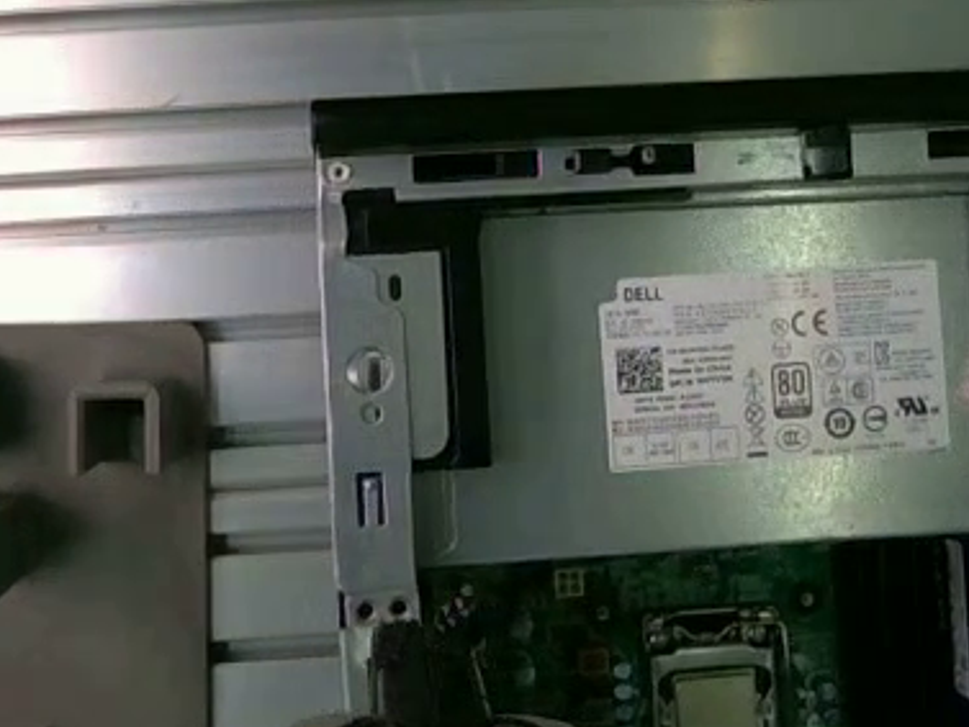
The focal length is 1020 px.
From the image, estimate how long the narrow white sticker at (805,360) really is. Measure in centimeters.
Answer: 7.6 centimeters.
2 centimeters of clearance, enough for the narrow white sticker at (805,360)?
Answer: No.
